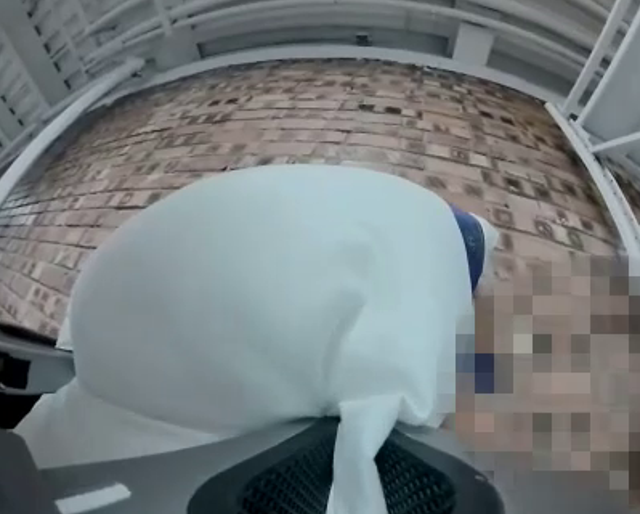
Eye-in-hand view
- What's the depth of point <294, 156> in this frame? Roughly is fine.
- 53 centimetres.
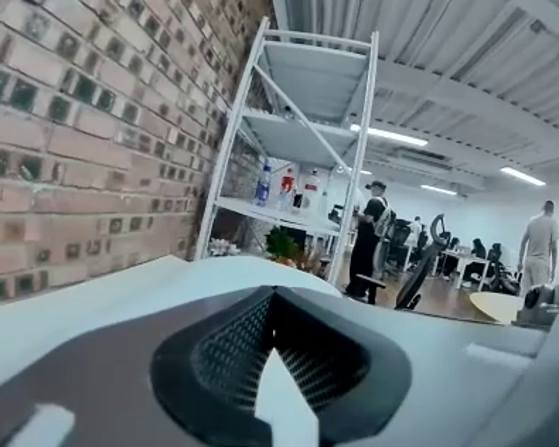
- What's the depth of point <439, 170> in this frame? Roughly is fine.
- 357 centimetres.
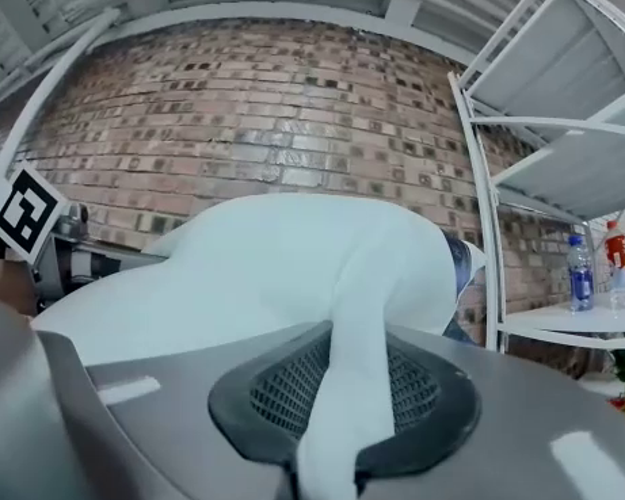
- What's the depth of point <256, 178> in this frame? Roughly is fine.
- 54 centimetres.
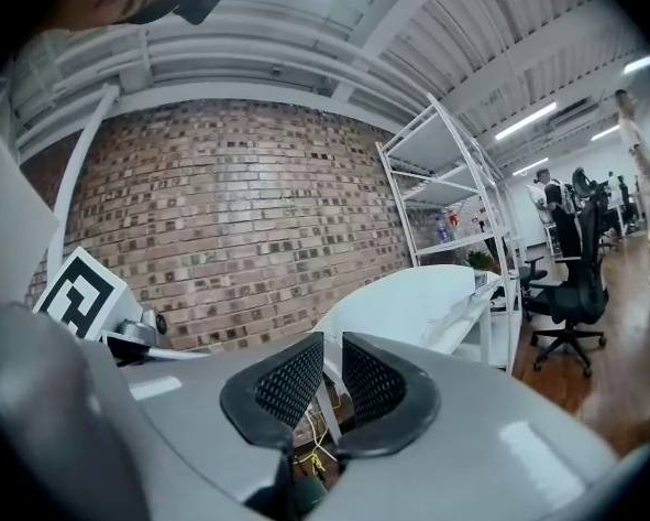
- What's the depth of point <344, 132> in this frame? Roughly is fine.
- 117 centimetres.
